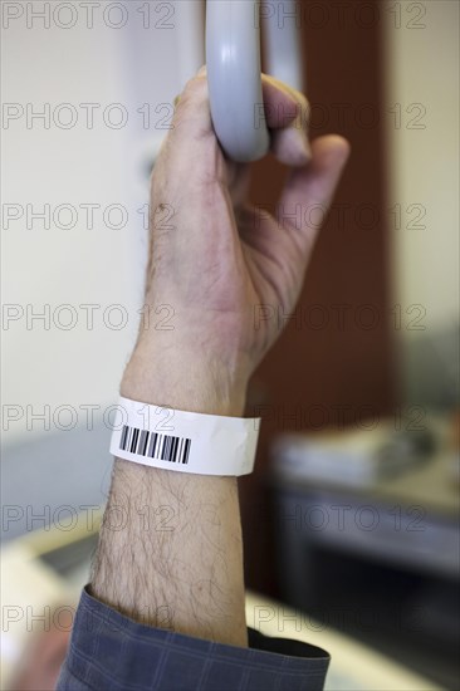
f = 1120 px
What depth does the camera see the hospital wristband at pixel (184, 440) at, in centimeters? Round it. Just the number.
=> 55
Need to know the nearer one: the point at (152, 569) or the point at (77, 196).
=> point at (152, 569)
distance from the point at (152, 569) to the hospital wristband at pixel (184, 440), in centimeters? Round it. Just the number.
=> 6
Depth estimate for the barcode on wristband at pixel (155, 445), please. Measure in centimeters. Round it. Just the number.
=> 54
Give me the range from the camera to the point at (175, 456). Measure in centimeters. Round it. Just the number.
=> 54
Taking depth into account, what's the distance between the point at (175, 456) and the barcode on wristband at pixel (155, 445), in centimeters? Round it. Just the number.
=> 1
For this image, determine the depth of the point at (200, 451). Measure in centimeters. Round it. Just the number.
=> 55
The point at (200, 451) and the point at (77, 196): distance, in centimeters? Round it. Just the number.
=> 21
